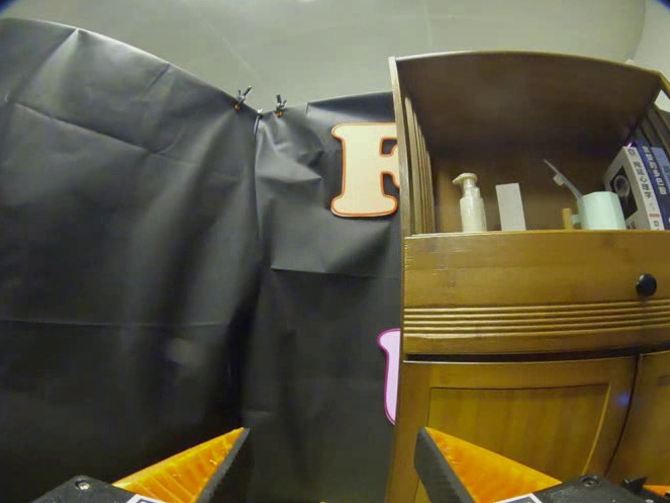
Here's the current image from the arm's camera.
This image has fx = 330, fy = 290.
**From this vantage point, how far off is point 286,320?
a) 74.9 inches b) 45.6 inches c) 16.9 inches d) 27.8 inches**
d

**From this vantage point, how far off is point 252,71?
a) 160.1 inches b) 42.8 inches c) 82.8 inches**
c

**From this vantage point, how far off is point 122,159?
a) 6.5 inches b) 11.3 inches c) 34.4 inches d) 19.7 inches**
d

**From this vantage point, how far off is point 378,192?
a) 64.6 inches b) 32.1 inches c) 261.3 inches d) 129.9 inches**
b

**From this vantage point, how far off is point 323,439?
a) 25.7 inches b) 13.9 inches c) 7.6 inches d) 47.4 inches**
a

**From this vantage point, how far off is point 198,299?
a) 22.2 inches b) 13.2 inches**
a

